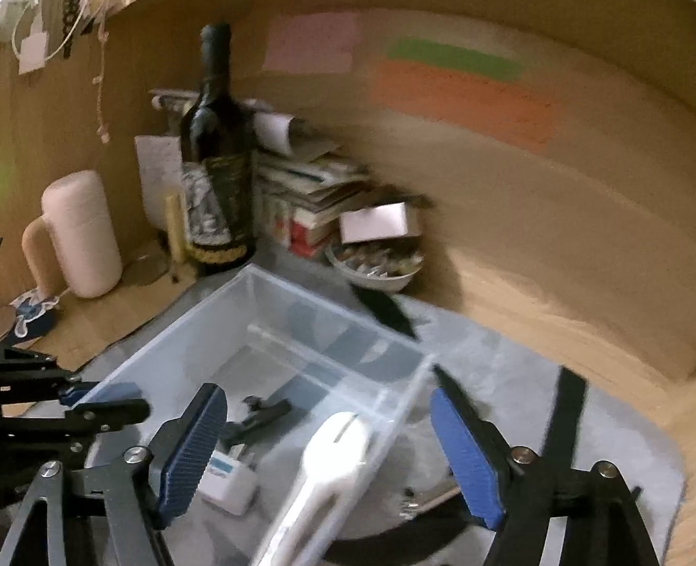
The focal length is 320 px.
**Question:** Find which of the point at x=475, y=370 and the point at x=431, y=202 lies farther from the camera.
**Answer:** the point at x=431, y=202

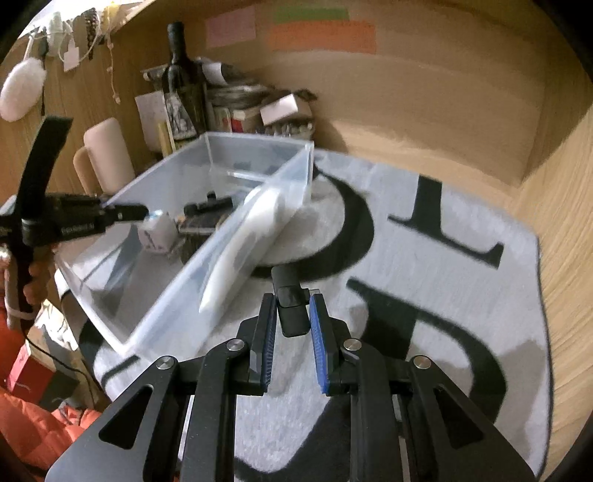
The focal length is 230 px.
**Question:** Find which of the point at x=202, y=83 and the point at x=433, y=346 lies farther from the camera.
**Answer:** the point at x=202, y=83

